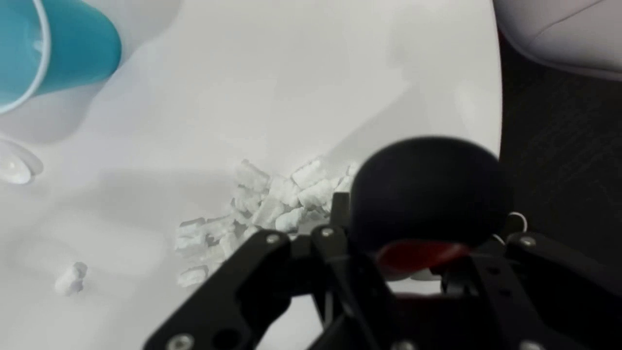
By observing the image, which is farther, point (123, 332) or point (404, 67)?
point (123, 332)

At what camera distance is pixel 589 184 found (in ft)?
3.535

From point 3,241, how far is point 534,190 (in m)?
1.210

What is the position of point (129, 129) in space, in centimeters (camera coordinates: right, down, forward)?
(-16.6, -4.3, 32.2)

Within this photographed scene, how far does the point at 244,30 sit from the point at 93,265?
274mm

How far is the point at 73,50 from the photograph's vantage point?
23.1 cm

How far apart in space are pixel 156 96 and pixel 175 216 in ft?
0.373

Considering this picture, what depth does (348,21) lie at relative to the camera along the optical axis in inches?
11.85

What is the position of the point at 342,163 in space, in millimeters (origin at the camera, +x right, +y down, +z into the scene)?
(27, -13, 336)

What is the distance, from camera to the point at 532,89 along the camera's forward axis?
990 mm

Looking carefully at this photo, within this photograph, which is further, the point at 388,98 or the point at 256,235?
the point at 388,98

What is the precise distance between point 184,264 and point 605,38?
0.573m

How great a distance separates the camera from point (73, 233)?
0.348 metres

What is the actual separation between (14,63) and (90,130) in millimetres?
72

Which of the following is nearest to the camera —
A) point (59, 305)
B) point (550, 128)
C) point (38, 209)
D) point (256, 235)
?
point (256, 235)

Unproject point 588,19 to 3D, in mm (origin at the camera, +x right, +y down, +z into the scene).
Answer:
(346, -199, 451)

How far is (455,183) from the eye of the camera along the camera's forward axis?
0.313ft

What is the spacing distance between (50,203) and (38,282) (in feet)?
0.292

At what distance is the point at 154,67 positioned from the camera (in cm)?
30.8

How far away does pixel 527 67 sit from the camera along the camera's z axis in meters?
0.974

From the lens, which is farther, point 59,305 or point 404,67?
point 59,305

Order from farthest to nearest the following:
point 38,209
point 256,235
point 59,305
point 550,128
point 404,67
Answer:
point 550,128, point 59,305, point 38,209, point 404,67, point 256,235

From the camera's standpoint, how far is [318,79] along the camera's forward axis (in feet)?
1.031
